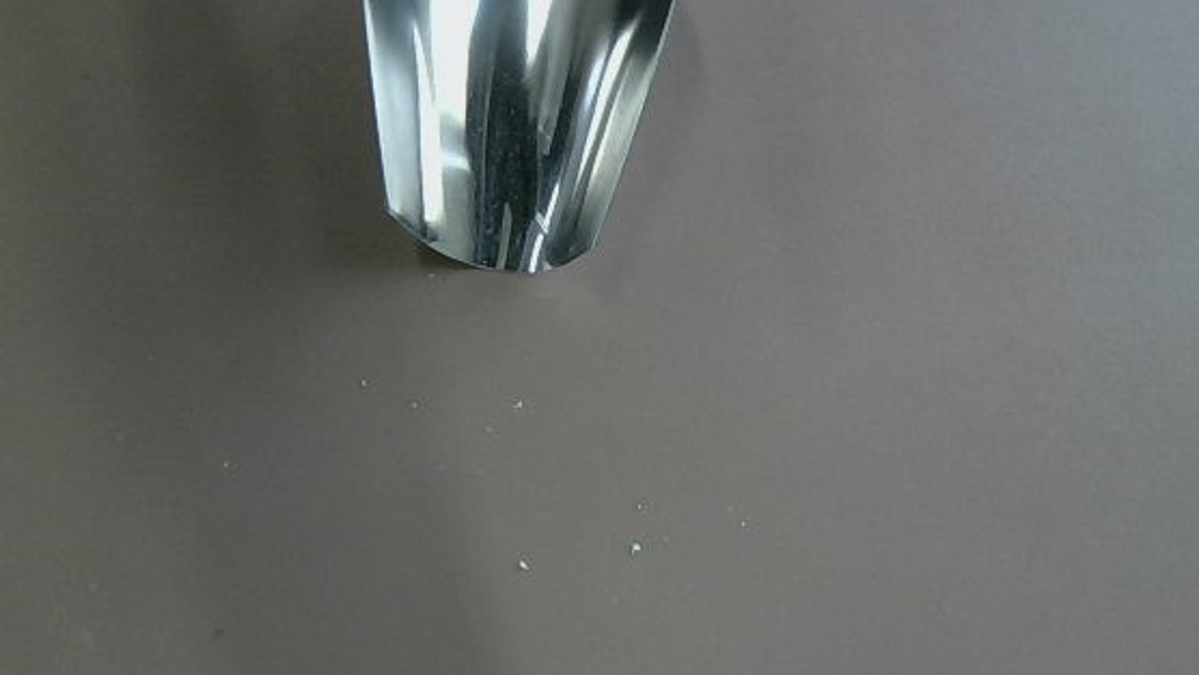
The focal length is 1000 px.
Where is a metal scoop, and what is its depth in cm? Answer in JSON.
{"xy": [520, 39], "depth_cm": 31.4}
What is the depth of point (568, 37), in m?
0.31
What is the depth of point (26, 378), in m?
0.33
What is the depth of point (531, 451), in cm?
34.1
